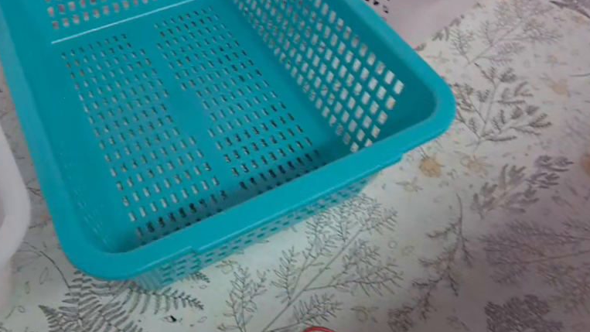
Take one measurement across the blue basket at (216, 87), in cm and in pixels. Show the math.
Actual span ~ 26.1 cm
Opposite edges: (21, 126), (374, 12)
Span in the image = sqrt((374 - 21)**2 + (126 - 12)**2) = 371 px
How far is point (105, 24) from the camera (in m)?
0.536
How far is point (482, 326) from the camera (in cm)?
35.9
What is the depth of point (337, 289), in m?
0.375
